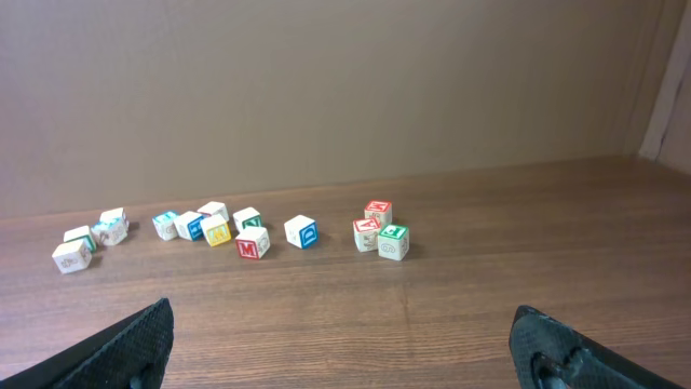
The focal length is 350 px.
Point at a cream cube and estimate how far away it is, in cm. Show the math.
Pixel: (70, 254)
Edge pixels: (68, 242), (76, 270)
Size in pixels = √((76 - 68)² + (270 - 242)²) = 29 px
Actual size ≈ 4.0 cm
Distance from the camera = focal length × actual size / size in pixels = 350 × 4.0 / 29 = 48.3 cm
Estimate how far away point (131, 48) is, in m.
0.54
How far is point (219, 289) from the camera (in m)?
0.40
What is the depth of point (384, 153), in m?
0.63
